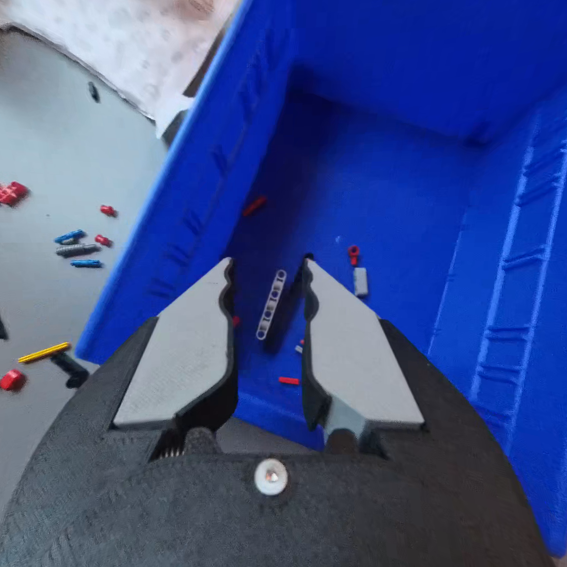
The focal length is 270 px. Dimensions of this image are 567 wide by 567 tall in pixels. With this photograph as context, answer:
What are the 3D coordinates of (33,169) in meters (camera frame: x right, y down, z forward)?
(-0.234, -0.107, 0.246)

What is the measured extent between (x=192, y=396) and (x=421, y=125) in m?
0.299

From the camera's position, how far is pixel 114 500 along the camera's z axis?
44 mm

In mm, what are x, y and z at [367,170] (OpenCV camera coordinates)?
(74, -101, 252)

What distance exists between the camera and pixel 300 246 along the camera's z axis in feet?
0.776

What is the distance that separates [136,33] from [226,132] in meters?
0.183

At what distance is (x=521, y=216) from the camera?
187 millimetres

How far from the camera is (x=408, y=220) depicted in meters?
0.243

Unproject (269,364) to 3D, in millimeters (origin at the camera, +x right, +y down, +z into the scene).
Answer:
(-12, 64, 216)

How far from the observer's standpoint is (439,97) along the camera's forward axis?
0.766ft

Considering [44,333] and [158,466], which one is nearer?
[158,466]

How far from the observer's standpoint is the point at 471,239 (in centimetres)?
22.5

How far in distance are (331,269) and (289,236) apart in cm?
4.5

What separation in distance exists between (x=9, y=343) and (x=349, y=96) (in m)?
0.364

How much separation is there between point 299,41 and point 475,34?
124 mm

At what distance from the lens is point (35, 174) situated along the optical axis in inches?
9.65

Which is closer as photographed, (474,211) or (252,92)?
(252,92)

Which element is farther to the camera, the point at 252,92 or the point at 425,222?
the point at 425,222

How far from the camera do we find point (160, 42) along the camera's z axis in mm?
253

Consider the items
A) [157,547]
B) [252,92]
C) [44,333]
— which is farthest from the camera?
[44,333]

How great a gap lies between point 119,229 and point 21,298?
0.100 meters

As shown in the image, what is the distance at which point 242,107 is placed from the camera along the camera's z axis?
0.186 meters

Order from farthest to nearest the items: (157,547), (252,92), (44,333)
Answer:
(44,333) > (252,92) > (157,547)
